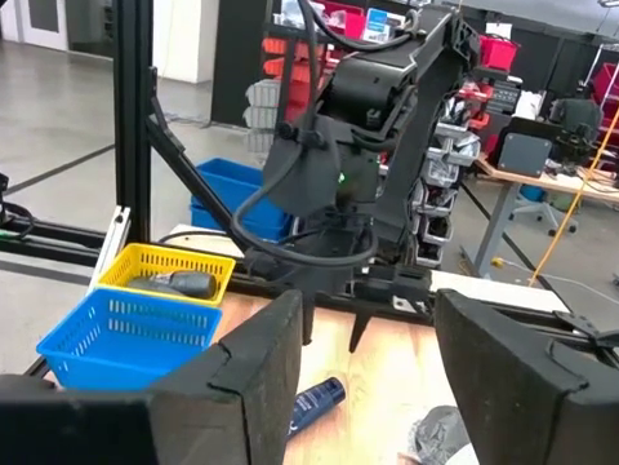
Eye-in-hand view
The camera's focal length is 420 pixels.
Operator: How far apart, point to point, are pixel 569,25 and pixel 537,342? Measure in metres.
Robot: 5.635
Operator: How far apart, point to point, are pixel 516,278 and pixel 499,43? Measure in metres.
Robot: 1.548
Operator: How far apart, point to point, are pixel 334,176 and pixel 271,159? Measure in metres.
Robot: 0.053
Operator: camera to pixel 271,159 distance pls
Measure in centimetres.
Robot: 32.1
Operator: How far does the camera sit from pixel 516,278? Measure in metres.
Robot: 2.771
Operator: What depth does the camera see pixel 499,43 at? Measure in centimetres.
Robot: 196.9
